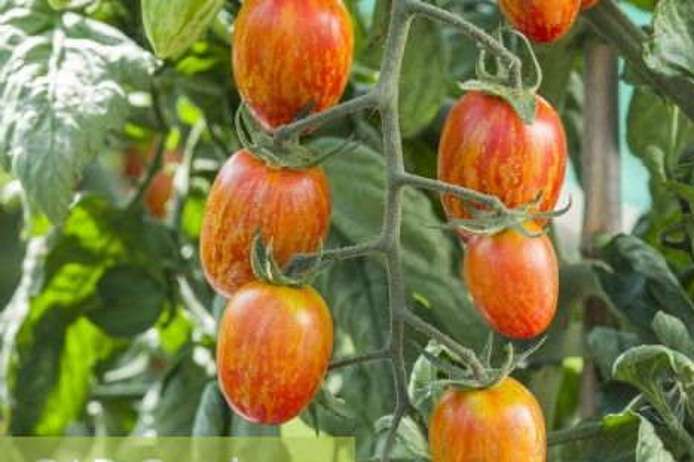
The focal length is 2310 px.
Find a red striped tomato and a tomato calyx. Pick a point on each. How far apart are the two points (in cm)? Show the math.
Red striped tomato: pixel (262, 213), depth ~ 64.4 cm
Tomato calyx: pixel (459, 376), depth ~ 64.7 cm
Offset across the image ~ 7.2 cm
Depth offset = 64.7 - 64.4 = 0.3 cm
Total distance = sqrt(offset across the image**2 + depth offset**2) = sqrt(7.2**2 + 0.3**2) = 7.2 cm
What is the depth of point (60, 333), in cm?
92.2
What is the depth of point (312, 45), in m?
0.645
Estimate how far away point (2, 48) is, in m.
0.775
